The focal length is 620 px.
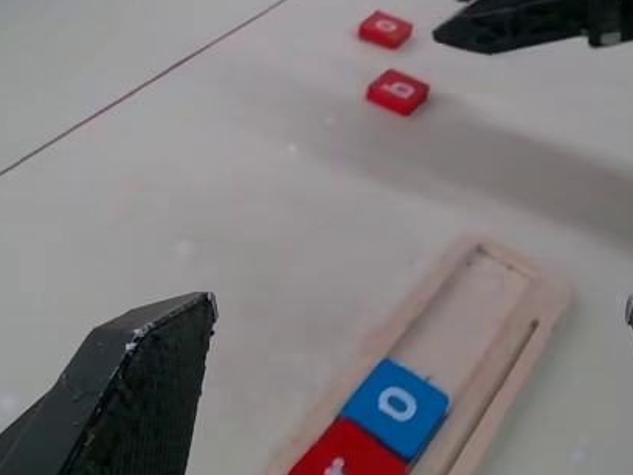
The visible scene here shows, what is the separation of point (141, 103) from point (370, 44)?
15.9cm

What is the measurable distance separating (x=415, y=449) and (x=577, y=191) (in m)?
0.191

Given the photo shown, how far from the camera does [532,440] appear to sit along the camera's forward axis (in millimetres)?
218

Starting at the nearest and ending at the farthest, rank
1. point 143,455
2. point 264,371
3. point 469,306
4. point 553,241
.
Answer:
point 143,455, point 264,371, point 469,306, point 553,241

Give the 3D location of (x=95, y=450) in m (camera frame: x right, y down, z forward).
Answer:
(-0.023, 0.022, 0.064)

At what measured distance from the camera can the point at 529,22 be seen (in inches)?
10.79

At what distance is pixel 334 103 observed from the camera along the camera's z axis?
0.362m

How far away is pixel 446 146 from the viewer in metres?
0.343

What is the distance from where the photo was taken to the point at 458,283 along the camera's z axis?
271 millimetres

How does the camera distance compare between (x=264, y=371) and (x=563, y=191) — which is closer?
(x=264, y=371)

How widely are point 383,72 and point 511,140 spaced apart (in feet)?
0.304

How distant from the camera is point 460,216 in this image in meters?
0.303

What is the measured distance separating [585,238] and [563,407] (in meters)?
0.106

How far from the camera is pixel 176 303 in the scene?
93mm

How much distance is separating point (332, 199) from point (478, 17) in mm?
108

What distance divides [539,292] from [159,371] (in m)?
0.225

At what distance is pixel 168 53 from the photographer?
0.378m

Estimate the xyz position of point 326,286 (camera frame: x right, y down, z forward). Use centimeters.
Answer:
(0.5, 2.1, 26.3)

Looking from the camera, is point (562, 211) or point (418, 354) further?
point (562, 211)

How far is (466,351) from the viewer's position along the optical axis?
0.243 meters

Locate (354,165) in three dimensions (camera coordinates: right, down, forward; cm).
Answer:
(2.0, -3.8, 32.3)

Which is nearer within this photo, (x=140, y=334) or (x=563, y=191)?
(x=140, y=334)

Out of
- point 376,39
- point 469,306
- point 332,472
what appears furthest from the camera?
point 376,39
